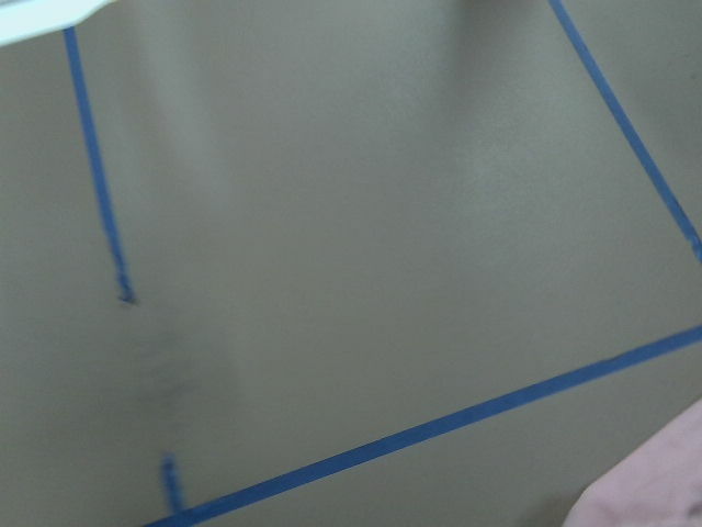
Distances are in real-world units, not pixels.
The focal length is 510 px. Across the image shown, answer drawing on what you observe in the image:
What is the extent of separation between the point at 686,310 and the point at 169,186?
1.264 feet

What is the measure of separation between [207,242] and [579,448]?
0.955 feet

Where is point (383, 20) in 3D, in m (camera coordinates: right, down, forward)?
(0.027, -0.209, 0.434)

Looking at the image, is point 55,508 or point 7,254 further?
point 7,254

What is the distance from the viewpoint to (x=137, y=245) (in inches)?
14.87

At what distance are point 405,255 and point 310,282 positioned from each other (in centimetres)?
7.1

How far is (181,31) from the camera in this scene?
435 millimetres

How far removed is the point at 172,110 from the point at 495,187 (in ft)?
0.86

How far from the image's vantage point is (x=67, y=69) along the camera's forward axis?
0.43 m

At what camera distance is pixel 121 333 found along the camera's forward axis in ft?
1.18

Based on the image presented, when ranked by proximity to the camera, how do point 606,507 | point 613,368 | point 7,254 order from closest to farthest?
point 606,507, point 613,368, point 7,254

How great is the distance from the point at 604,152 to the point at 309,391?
285 mm

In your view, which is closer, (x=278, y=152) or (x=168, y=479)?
(x=168, y=479)

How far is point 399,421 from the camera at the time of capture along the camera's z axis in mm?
336

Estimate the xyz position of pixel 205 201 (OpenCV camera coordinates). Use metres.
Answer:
(-0.111, -0.049, 0.387)

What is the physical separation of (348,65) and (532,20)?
6.34 inches

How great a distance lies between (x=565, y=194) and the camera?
0.38 metres

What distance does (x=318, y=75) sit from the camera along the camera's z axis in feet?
1.38

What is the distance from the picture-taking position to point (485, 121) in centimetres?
40.1

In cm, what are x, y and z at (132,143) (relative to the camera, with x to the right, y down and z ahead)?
(-17.4, -9.7, 40.4)

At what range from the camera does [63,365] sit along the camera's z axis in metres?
0.35

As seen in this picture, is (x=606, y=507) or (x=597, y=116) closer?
(x=606, y=507)

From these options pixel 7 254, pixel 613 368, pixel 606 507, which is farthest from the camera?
pixel 7 254
